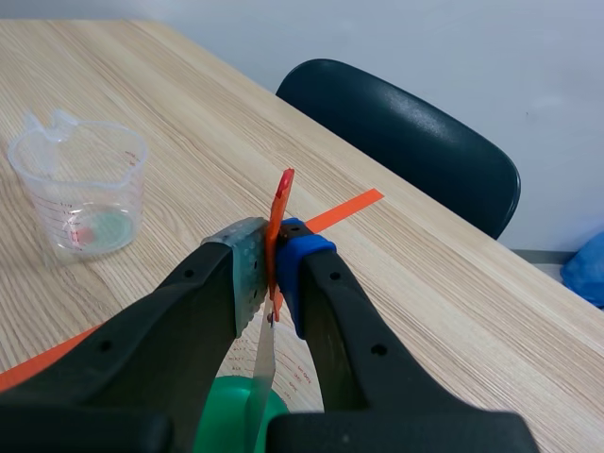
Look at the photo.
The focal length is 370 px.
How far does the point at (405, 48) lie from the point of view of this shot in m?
0.924 m
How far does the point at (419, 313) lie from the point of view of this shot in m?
0.355 m
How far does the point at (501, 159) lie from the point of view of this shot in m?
0.498 m
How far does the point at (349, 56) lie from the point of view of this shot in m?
0.914 m
